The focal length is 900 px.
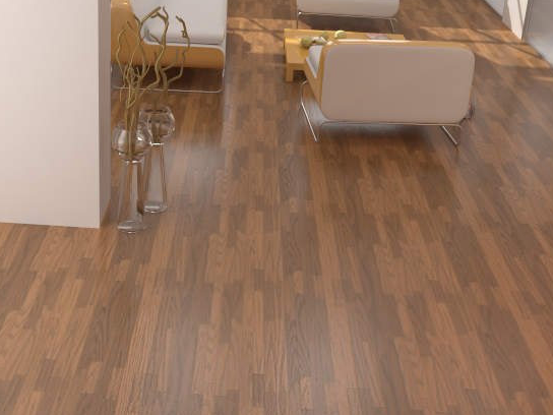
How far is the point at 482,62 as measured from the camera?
298 inches

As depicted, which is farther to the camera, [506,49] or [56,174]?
[506,49]

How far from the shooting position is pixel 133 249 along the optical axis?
14.1 ft

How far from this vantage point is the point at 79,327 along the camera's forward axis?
3672mm

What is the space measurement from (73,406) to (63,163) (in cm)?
145

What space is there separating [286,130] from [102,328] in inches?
98.9

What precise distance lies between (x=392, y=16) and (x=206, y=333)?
585cm

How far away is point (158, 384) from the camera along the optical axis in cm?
338

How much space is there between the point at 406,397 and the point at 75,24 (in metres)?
2.13

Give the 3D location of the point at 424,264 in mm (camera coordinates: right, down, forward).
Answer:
(692, 267, 4371)

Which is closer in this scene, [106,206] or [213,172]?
[106,206]

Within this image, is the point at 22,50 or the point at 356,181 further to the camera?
the point at 356,181

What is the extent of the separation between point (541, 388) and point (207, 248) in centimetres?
161

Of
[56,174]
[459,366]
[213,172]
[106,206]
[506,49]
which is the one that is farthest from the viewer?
[506,49]

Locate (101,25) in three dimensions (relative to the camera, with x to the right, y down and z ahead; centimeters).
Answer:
(-81, -84, 409)

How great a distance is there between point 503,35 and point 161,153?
4.90 meters

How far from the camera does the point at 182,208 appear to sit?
4.73 metres

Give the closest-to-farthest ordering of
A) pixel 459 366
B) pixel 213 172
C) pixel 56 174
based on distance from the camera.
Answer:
pixel 459 366 → pixel 56 174 → pixel 213 172

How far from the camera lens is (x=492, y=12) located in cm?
925

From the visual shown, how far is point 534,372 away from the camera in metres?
3.66

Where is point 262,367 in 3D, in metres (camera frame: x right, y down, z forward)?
(-0.06, 0.61, 3.53)

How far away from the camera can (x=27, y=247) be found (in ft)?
13.9

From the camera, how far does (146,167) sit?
15.0 ft
